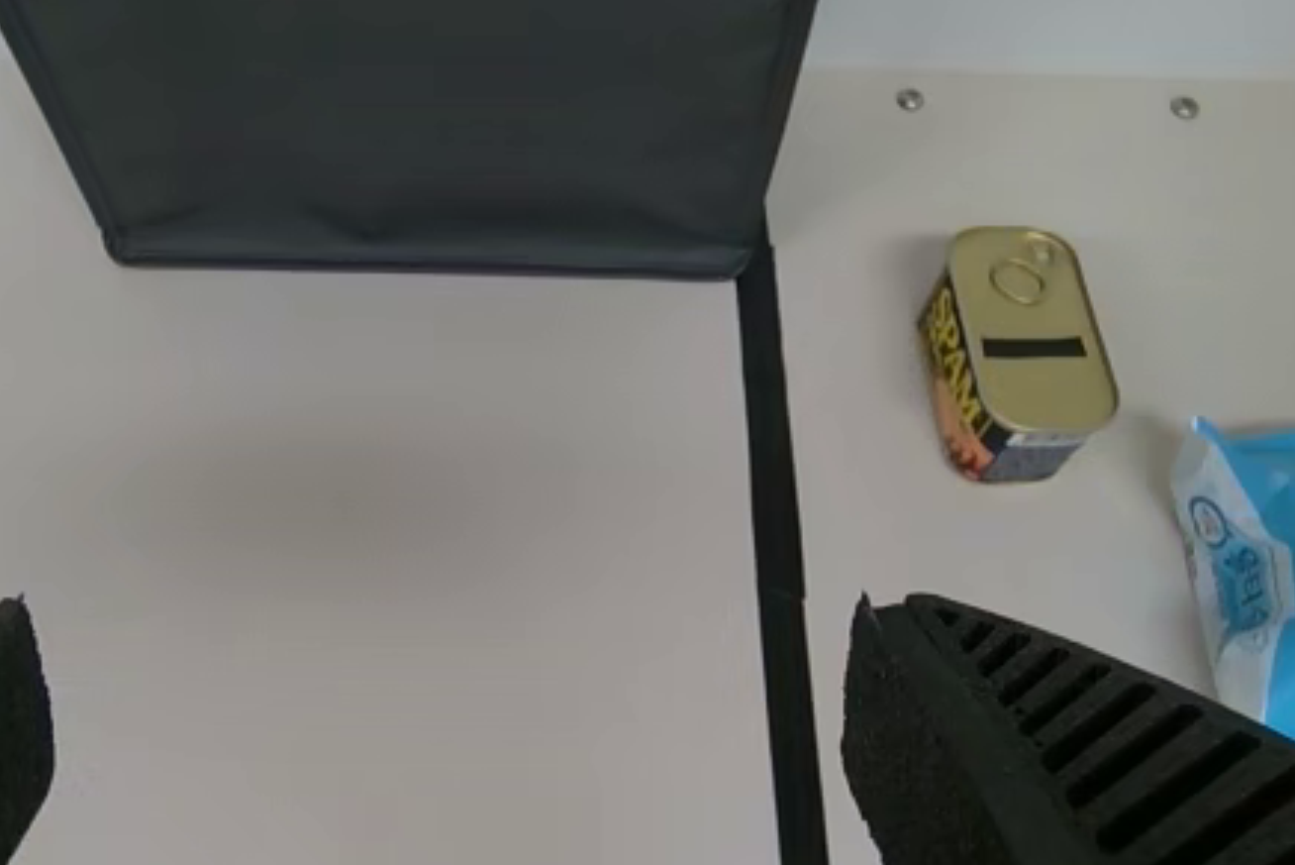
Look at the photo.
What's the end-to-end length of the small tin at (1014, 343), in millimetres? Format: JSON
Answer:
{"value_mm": 108}
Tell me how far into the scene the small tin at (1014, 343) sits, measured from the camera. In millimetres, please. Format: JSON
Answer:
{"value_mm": 471}
